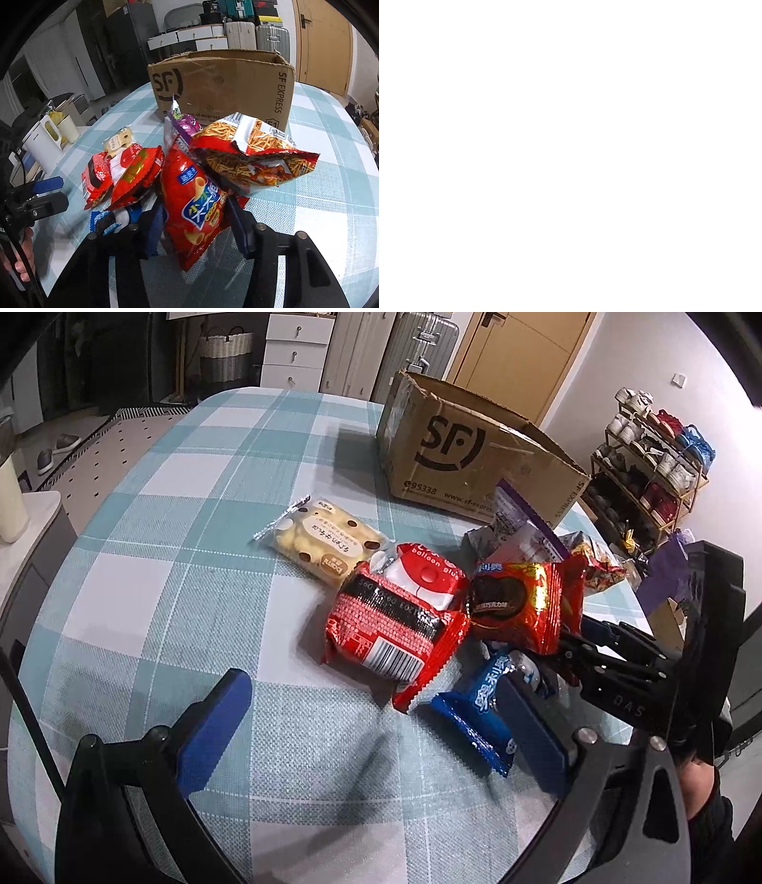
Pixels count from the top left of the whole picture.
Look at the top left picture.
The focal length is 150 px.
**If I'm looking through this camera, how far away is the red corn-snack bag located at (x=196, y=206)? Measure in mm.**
Somewhere near 98 millimeters.

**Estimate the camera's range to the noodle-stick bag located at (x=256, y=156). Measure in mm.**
About 86 millimeters from the camera.

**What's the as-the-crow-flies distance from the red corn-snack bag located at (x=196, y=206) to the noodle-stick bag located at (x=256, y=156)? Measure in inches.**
That's roughly 2.0 inches.

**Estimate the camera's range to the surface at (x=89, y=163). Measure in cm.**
That's 19.0 centimeters.

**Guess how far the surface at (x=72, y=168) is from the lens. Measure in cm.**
The surface at (x=72, y=168) sits about 28.9 centimeters away.

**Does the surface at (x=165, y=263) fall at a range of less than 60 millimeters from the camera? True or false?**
False

